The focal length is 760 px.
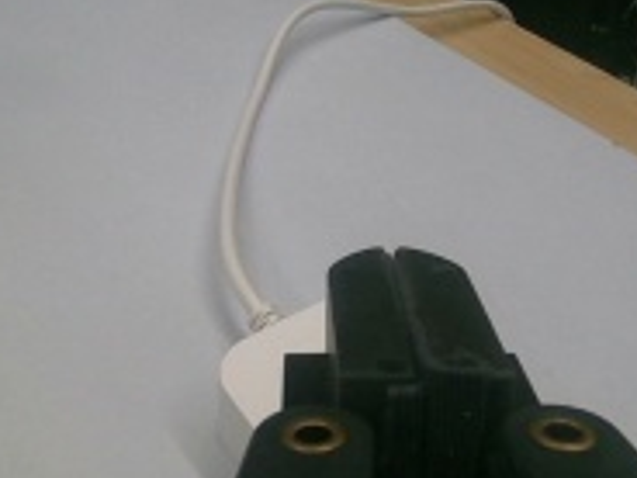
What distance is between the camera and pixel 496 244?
0.351 meters

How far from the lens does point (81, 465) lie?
0.247 meters

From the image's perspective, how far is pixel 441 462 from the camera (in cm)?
7.7

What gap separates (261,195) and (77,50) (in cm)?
17.4

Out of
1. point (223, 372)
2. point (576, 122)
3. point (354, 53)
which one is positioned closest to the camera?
point (223, 372)

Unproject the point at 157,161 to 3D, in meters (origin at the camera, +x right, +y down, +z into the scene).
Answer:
(-0.081, -0.039, 0.377)

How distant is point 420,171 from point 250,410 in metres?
0.192

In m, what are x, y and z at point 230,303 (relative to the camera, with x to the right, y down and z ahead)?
(-0.036, 0.027, 0.309)

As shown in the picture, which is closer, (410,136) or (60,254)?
(60,254)

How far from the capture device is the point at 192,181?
0.367 m

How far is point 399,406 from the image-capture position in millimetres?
76

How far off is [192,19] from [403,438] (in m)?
0.460

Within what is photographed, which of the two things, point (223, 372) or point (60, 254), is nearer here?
point (223, 372)

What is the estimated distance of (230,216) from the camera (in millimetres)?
329

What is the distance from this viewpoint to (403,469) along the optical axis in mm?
77

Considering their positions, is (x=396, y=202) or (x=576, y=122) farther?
(x=576, y=122)

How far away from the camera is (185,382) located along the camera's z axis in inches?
10.89

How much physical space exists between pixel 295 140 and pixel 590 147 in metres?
0.162

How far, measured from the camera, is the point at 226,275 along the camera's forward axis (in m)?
0.321

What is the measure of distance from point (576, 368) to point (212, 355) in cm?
14.3

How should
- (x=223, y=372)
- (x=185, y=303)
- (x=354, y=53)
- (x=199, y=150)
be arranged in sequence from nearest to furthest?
(x=223, y=372) < (x=185, y=303) < (x=199, y=150) < (x=354, y=53)

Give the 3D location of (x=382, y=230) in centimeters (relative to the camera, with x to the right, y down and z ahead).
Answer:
(3.0, -0.4, 35.2)

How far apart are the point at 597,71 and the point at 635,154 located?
0.102m
